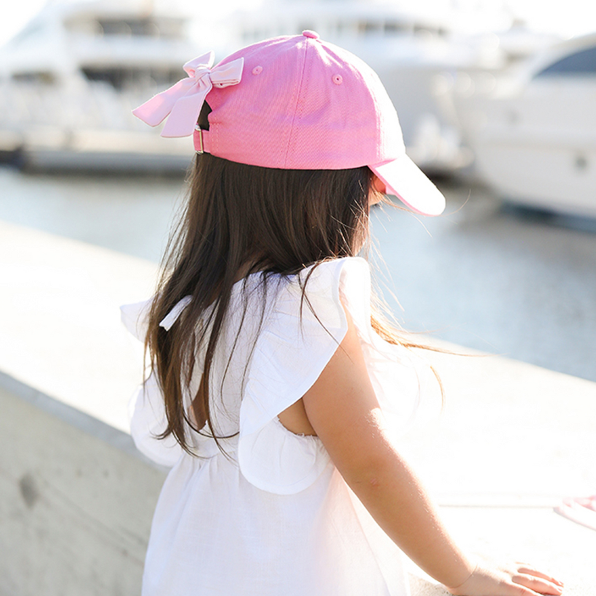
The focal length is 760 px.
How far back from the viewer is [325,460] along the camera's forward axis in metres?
0.95

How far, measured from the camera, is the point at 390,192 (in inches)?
37.2

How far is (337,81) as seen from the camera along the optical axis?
2.88 ft

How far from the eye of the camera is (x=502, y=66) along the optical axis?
2053cm

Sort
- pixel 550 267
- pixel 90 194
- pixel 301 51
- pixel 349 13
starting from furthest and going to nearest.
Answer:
1. pixel 349 13
2. pixel 90 194
3. pixel 550 267
4. pixel 301 51

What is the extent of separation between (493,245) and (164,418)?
7877mm

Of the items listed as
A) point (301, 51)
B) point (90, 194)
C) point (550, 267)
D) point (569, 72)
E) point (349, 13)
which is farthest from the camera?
point (349, 13)

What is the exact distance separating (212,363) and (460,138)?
1712 centimetres

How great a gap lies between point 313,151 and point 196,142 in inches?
6.5

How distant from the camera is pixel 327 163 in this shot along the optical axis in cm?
87

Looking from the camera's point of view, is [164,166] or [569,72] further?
[164,166]

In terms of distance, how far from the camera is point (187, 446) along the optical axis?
1049mm

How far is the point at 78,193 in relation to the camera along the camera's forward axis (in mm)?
13036

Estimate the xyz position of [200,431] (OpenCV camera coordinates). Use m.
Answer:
(-0.13, 0.18, 1.03)

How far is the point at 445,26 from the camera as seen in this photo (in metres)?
21.7

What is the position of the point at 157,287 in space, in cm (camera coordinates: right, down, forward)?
(-20, -1, 106)

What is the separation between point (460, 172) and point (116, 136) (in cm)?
787

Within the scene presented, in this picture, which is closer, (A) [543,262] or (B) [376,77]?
(B) [376,77]

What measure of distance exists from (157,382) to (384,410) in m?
0.34

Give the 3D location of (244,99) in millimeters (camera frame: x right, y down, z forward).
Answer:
(-63, -234, 889)

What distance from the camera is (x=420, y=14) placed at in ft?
68.3

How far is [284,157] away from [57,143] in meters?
16.4

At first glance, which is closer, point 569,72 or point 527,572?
point 527,572
